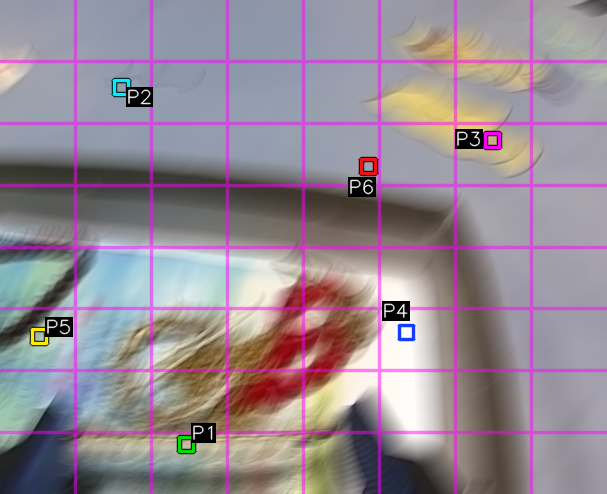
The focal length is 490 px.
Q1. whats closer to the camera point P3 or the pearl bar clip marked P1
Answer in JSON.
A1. {"estimate": "pearl bar clip marked P1"}

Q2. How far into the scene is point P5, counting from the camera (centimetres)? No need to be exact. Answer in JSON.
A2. {"estimate_cm": 15}

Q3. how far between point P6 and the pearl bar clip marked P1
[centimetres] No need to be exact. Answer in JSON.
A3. {"estimate_cm": 16}

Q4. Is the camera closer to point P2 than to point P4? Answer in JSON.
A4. {"estimate": false}

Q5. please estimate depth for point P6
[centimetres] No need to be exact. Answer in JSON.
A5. {"estimate_cm": 24}

